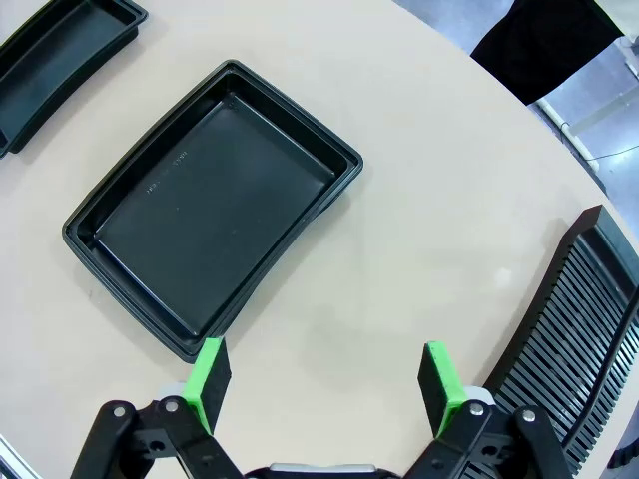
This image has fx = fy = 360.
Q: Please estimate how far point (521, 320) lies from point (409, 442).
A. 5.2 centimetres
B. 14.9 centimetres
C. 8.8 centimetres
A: B. 14.9 centimetres
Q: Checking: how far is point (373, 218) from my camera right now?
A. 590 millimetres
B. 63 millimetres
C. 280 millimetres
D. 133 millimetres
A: C. 280 millimetres
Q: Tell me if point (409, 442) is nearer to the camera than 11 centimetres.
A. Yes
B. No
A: B. No
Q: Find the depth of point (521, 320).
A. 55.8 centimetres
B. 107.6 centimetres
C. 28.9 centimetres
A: C. 28.9 centimetres
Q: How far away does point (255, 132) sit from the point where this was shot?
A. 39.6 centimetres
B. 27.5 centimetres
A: B. 27.5 centimetres
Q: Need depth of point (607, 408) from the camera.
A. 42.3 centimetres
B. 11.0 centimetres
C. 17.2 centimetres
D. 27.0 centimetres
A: D. 27.0 centimetres
